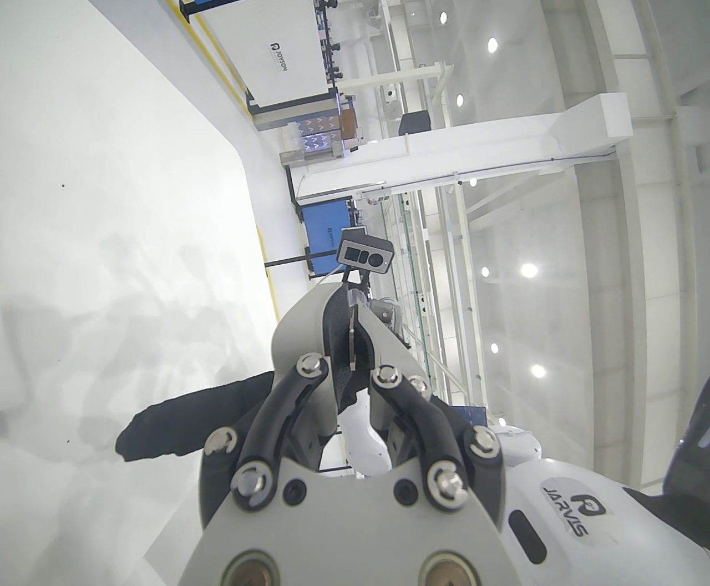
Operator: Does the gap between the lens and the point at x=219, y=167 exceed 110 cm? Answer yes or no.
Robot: no
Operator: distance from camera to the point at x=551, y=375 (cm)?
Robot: 429 cm
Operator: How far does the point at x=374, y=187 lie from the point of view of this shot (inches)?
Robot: 171 in
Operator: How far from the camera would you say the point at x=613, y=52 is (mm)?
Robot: 2783 mm
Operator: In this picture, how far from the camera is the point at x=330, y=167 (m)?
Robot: 4.27 m
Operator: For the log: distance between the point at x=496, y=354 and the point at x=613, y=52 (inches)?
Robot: 188 in
